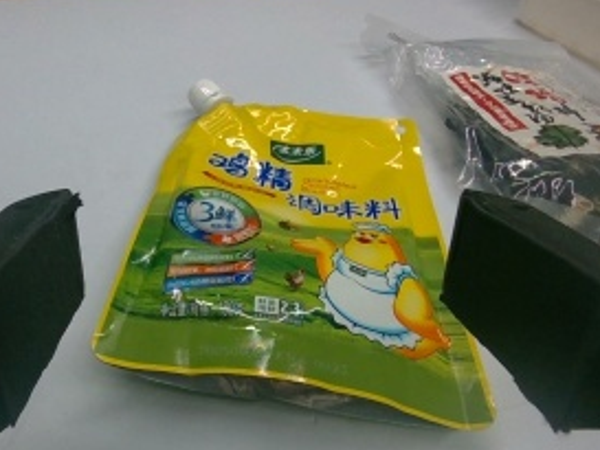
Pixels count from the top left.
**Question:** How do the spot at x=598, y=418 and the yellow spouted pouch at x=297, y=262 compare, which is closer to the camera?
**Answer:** spot at x=598, y=418

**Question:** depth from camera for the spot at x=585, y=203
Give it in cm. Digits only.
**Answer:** 27.3

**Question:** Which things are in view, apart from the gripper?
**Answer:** Yellow and green spouted pouch, clear plastic packet with dark contents

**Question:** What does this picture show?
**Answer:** A yellow and green seasoning pouch with a cartoon chicken in an apron lies between two black gripper jaws, with a clear plastic packet of something dark behind it.

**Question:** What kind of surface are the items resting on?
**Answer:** They are resting on a plain, pale surface.

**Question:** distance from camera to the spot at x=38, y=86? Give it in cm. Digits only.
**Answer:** 29.2

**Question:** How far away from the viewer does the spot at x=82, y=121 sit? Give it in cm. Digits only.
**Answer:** 27.4

